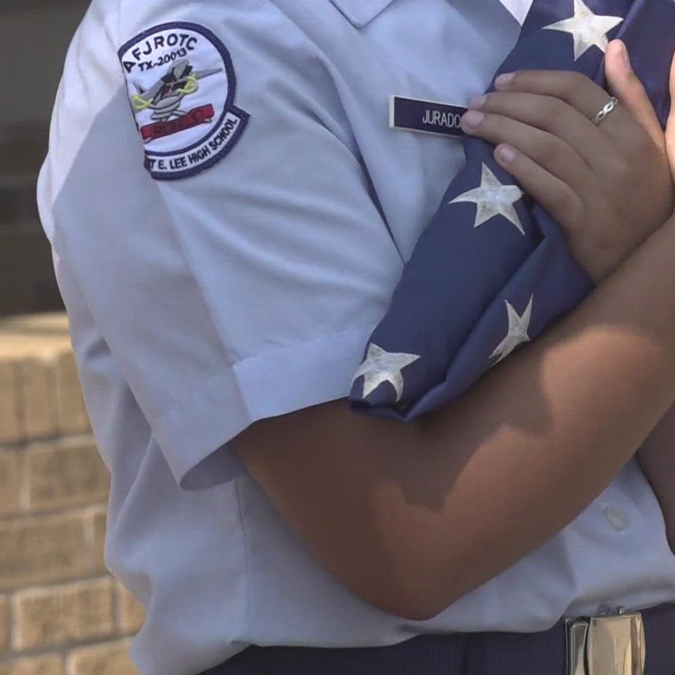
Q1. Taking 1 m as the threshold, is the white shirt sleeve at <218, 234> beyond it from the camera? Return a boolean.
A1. True

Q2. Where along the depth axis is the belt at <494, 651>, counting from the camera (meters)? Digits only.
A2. 1.51

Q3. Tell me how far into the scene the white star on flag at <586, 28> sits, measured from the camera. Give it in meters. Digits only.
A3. 1.56

